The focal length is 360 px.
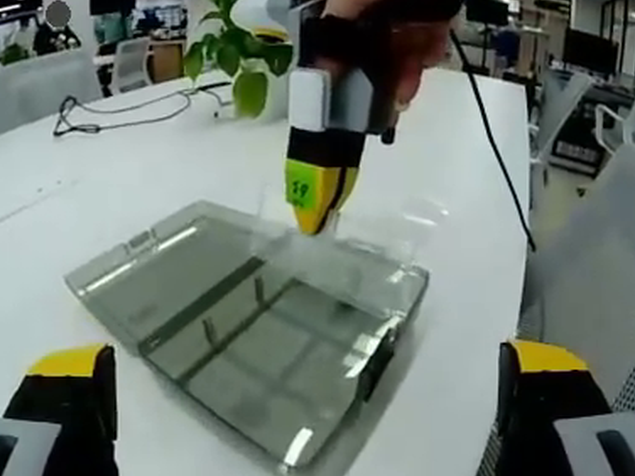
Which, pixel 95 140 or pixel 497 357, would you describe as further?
pixel 95 140

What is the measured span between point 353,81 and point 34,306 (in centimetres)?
31.2

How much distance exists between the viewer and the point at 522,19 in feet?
13.634

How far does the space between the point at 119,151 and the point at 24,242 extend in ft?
0.930

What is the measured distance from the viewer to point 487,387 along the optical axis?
207mm

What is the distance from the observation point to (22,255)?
291 millimetres

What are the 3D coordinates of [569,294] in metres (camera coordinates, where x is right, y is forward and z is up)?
(0.217, 0.250, -0.056)

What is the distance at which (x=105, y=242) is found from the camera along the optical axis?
325 millimetres

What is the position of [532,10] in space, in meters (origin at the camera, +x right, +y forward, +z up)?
(3.482, 4.002, 3.419)

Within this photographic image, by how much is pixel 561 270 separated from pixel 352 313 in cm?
19.9

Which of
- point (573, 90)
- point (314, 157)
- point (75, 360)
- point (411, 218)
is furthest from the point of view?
point (573, 90)

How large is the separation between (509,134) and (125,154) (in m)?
0.776

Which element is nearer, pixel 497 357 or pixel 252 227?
pixel 497 357

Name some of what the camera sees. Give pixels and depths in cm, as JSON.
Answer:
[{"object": "box", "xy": [178, 287], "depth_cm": 24.6}]

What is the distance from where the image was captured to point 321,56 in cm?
16.6

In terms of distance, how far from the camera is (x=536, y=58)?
401.9cm

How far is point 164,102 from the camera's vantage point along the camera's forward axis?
839 millimetres

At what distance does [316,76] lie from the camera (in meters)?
0.161
